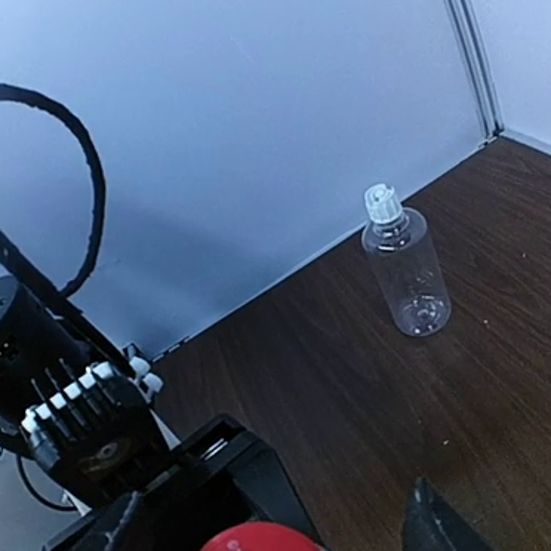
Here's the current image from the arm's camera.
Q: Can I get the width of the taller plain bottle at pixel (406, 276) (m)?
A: Around 0.069 m across.
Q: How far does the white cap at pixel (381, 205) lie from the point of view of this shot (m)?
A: The white cap at pixel (381, 205) sits about 0.464 m away.
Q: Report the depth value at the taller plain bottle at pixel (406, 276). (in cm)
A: Roughly 49.5 cm.
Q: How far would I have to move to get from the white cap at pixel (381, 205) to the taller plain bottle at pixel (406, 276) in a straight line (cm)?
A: 8.3 cm or so.
